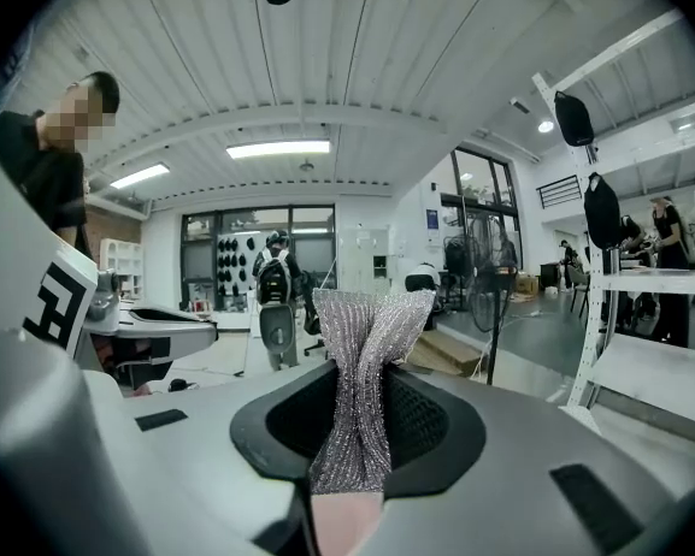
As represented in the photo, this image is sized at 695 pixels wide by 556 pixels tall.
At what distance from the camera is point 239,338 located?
2820 mm

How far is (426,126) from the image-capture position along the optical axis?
1573 mm

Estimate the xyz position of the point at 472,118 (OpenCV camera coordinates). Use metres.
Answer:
(1.249, -1.632, 1.213)

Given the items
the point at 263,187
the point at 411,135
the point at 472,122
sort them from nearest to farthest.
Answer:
1. the point at 472,122
2. the point at 411,135
3. the point at 263,187

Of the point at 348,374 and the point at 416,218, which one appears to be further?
the point at 416,218

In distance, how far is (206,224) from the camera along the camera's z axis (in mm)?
3255

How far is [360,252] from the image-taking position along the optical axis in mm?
2979

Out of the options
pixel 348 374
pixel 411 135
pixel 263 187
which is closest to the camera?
pixel 348 374

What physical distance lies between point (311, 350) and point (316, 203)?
2.701 meters

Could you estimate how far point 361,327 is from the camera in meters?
0.101

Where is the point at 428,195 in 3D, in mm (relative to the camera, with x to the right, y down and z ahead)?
(1749, -1808, 3511)

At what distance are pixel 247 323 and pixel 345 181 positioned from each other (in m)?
3.230

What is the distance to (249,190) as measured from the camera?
307.6 centimetres

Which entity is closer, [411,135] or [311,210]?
[411,135]

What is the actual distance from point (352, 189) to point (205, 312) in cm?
371.2

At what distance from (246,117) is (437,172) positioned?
13.299 feet

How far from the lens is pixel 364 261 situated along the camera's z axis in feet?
9.808

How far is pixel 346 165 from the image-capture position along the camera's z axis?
8.673 feet

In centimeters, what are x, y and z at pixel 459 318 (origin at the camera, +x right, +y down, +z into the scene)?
(170.5, 63.4, 245.6)

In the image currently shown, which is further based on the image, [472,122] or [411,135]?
[411,135]

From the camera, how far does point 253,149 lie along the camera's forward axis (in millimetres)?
1615

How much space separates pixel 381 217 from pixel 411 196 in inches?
33.70

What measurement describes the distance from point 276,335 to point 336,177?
281.7cm
